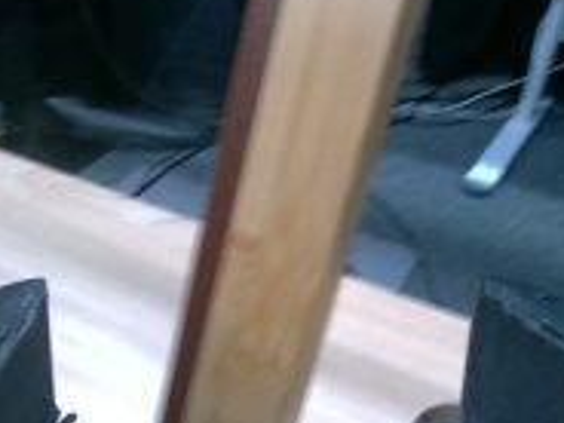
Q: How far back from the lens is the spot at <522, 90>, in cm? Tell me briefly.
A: The distance between the lens and the spot at <522, 90> is 198.7 cm.
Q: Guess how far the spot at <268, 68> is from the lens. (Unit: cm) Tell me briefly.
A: In this image, the depth of the spot at <268, 68> is roughly 10.8 cm.
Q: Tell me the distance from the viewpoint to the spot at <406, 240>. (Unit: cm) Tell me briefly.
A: In this image, the depth of the spot at <406, 240> is roughly 149.3 cm.
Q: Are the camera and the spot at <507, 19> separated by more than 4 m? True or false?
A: false
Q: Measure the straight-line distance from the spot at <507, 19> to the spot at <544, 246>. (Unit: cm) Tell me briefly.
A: Taking depth into account, the spot at <507, 19> and the spot at <544, 246> are 76.2 cm apart.
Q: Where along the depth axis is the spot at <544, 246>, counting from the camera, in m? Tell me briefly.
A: The distance between the lens and the spot at <544, 246> is 1.502 m.
